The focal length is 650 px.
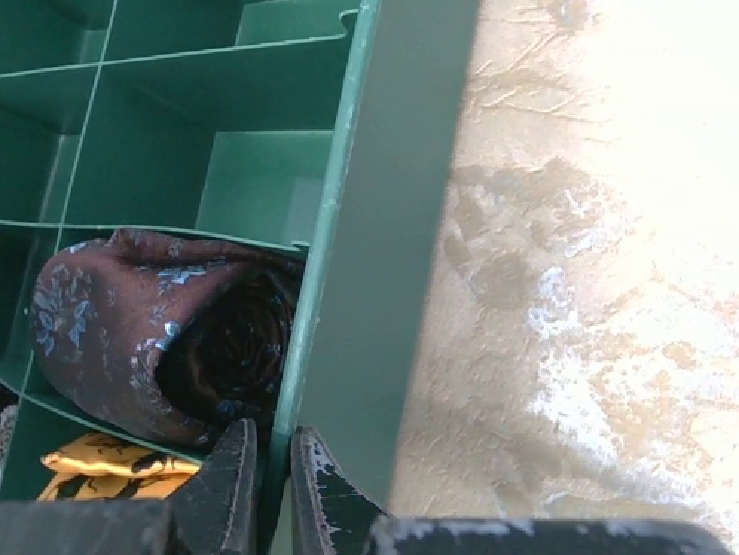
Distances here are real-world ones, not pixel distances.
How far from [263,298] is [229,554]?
0.114 meters

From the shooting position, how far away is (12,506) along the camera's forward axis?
0.033 meters

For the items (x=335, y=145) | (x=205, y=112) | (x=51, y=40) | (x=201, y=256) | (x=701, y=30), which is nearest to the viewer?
(x=335, y=145)

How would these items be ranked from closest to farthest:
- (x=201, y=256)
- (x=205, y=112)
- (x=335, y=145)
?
(x=335, y=145) < (x=201, y=256) < (x=205, y=112)

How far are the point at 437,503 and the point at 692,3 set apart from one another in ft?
0.553

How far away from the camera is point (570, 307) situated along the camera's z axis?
201 millimetres

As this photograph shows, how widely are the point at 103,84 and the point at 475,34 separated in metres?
0.132

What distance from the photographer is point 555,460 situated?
19.4cm

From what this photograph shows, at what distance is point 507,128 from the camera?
0.724 ft

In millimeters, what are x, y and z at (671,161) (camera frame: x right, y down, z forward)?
(86, -33, 197)

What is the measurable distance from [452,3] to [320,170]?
7.5cm

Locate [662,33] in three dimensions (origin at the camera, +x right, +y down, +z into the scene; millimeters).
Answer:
(87, -73, 205)

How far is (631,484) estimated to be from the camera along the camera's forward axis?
0.185m

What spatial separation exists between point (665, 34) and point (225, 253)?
0.482ft

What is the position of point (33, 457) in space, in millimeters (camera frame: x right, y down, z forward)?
(-115, 62, 208)

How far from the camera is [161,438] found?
172 millimetres

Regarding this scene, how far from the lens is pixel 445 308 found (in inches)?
8.56

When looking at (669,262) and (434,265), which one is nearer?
(669,262)

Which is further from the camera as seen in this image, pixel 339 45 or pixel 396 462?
pixel 396 462

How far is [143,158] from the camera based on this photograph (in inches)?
9.56

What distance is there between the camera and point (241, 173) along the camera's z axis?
26.2cm

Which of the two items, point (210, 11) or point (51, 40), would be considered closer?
point (210, 11)

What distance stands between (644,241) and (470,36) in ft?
0.288
